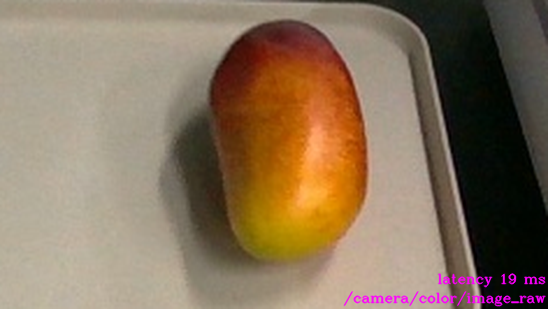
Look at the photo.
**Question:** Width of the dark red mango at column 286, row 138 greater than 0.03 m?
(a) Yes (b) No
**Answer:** a

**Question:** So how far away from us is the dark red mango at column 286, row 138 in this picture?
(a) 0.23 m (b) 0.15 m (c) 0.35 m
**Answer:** c

